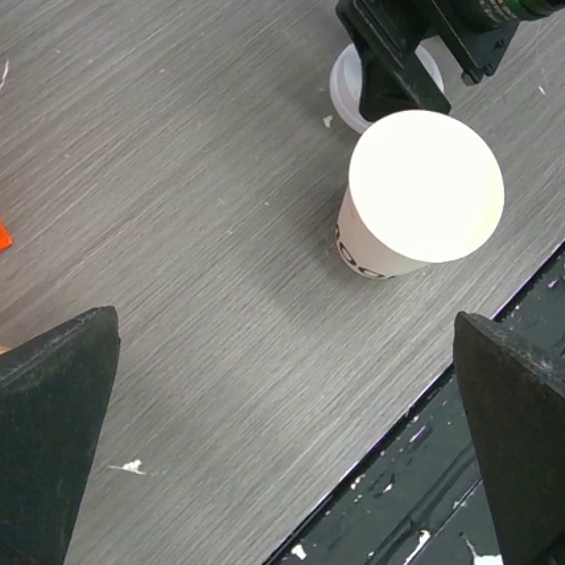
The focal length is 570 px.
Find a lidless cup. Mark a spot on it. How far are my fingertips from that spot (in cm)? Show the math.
Where the fingertips would meet: pixel (284, 320), depth ≈ 14.9 cm
Lidless cup: pixel (421, 189), depth ≈ 31.2 cm
Forward = object depth - fingertip depth = 31.2 - 14.9 = 16.3 cm
Right of the fingertips ≈ 7.2 cm
Down from the fingertips ≈ -5.2 cm
Distance = √(forward² + right² + down²) = √(16.3² + 7.2² + (-5.2)²) = 18.6 cm
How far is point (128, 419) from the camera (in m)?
0.367
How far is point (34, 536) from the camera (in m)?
0.101
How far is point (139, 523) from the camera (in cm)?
35.3
